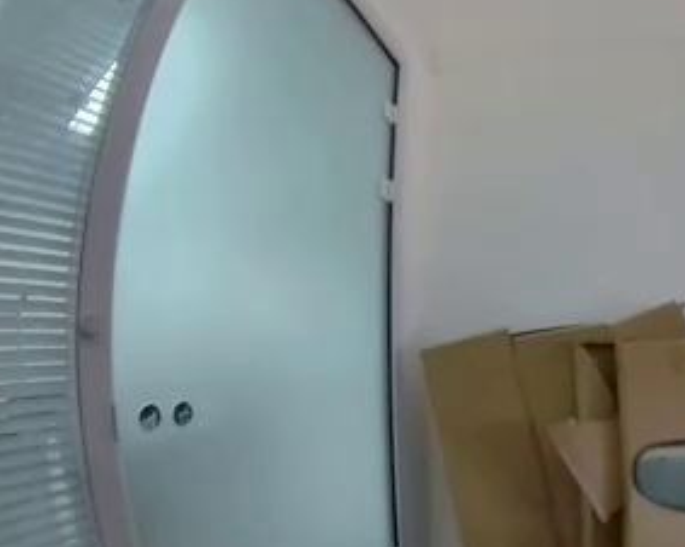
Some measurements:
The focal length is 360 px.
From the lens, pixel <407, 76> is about 152.8 cm away.
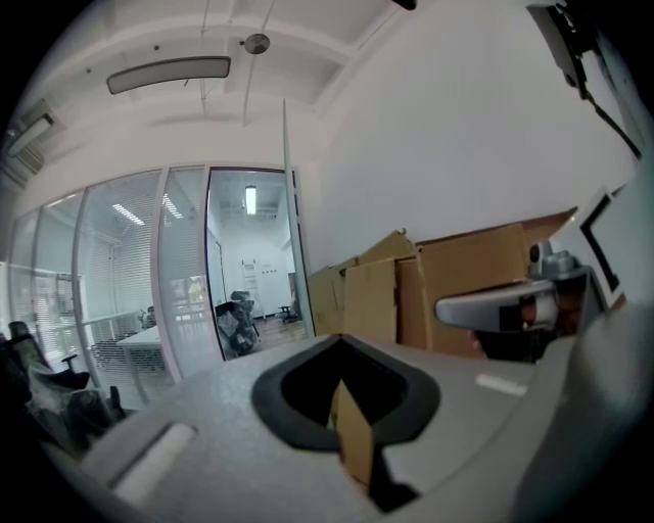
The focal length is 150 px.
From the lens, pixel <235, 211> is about 408.5 cm away.
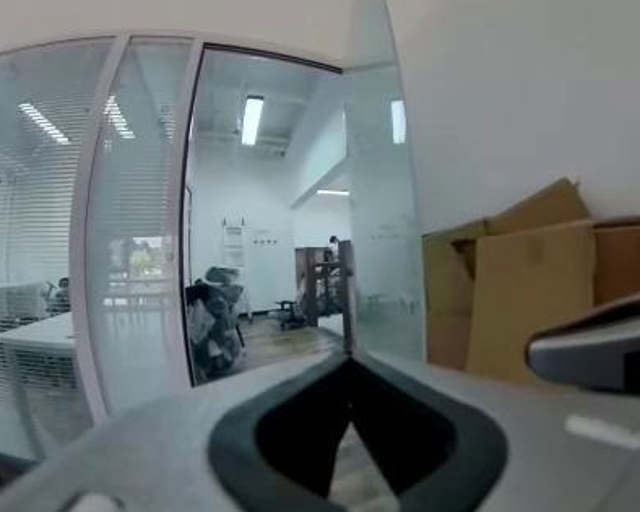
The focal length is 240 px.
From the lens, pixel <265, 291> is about 432.6 cm away.
